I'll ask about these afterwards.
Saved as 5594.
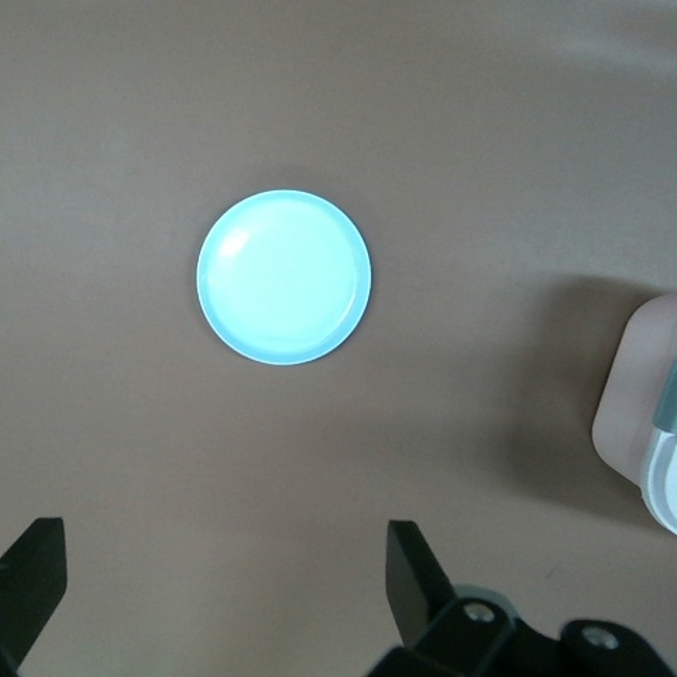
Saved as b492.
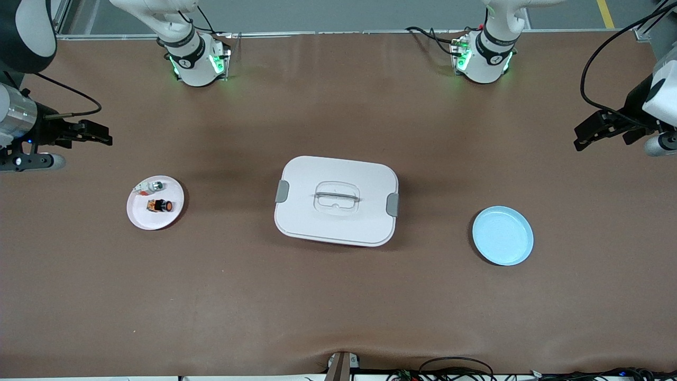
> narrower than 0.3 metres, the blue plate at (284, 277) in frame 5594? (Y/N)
Y.
